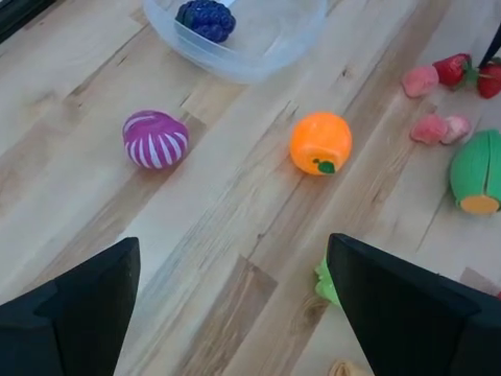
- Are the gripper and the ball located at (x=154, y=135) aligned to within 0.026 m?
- nope
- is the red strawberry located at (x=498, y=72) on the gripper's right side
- yep
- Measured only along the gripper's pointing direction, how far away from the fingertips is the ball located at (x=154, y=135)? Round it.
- 17 cm
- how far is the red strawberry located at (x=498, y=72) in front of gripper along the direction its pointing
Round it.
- 27 cm
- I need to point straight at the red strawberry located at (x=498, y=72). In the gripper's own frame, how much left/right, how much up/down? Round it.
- 30 cm right, 5 cm up
